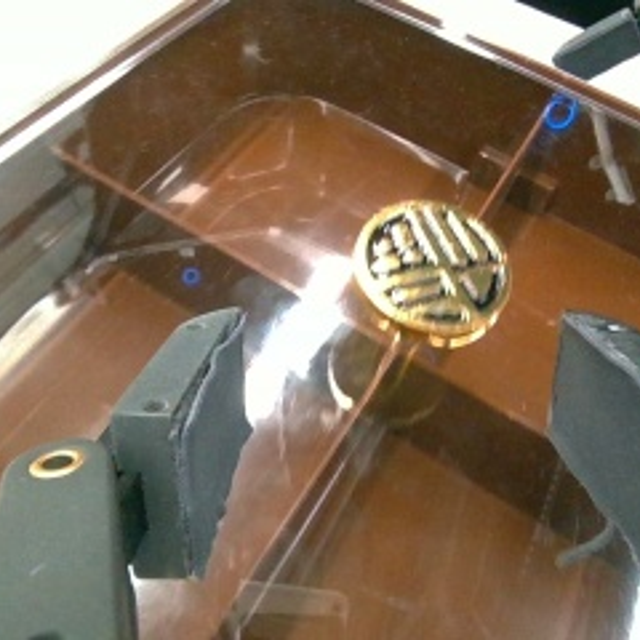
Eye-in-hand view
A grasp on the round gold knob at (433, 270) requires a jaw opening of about 3.4 cm.
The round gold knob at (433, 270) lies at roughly 12.4 cm from the camera.
